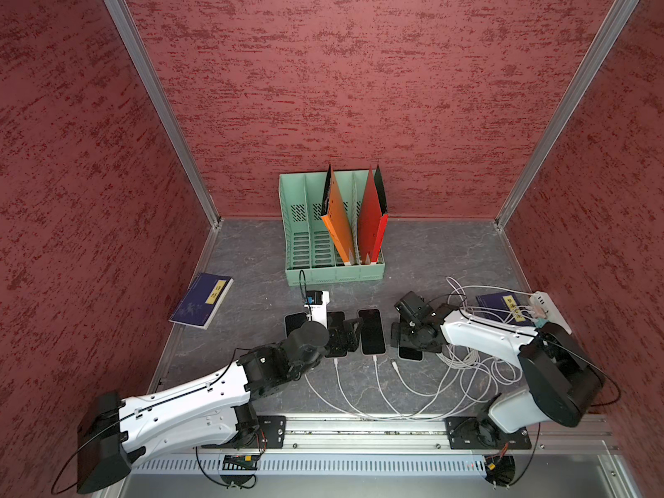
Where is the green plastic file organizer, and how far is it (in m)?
(313, 256), 1.112 m
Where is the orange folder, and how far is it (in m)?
(335, 218), 0.858 m
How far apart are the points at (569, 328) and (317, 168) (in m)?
0.953
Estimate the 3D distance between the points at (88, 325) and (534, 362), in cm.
86.8
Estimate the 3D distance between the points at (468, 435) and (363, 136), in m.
0.895
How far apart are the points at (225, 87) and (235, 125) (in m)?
0.119
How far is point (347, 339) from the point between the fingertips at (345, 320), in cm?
9.8
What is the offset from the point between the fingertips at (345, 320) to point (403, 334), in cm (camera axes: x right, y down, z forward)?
15.6, 5.4, 6.7
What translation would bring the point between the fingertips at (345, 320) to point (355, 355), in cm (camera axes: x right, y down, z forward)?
2.9, 13.4, 13.1
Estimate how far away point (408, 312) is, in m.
0.737
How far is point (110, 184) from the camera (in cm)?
71.5
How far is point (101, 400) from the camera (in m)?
0.439
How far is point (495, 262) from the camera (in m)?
1.106
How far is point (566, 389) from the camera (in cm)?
44.0
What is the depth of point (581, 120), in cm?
86.5
